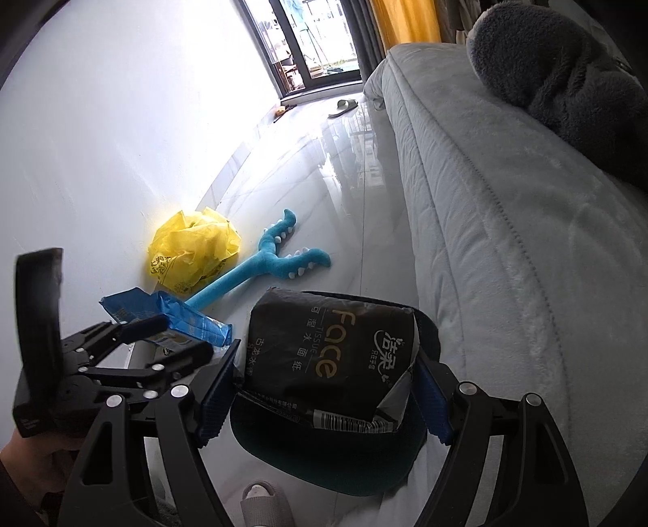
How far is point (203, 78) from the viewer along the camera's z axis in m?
0.896

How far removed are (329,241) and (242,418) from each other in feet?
1.907

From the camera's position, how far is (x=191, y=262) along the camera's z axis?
0.718m

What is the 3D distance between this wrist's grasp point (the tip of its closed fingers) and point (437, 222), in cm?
16.8

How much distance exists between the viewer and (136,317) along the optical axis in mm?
445

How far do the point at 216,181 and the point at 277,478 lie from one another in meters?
1.215

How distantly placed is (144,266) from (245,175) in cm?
72.0

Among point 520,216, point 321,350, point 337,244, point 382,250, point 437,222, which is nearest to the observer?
point 321,350

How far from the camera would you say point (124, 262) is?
63.2cm

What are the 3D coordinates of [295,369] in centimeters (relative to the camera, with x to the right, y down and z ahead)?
(-1.1, 3.7, 9.2)

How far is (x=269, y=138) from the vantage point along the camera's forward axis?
55.17 inches

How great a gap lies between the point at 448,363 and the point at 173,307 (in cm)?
52.6

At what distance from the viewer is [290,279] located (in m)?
0.712

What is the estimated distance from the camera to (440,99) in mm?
250

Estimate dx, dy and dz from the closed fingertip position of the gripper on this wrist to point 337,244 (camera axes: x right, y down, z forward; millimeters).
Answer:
(41, -123, 607)

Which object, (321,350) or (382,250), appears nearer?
(321,350)

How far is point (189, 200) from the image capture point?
928mm

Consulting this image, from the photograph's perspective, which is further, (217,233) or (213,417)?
(217,233)

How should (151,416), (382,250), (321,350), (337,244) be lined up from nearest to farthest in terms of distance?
(151,416) → (321,350) → (382,250) → (337,244)

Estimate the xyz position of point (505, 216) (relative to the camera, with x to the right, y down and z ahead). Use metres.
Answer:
(0.117, -0.037, 0.126)

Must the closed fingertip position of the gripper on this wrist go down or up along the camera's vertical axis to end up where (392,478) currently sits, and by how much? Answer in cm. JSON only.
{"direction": "down", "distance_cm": 16.8}

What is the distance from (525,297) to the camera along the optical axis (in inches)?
3.82

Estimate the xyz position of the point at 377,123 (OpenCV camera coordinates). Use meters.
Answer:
(0.283, -0.795, 1.125)

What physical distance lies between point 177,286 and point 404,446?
2.599ft

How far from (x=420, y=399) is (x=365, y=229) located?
2.237 ft

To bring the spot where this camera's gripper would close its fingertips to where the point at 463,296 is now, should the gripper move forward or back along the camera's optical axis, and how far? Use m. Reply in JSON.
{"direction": "forward", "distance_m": 0.027}

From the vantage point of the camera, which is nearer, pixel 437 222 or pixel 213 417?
pixel 213 417
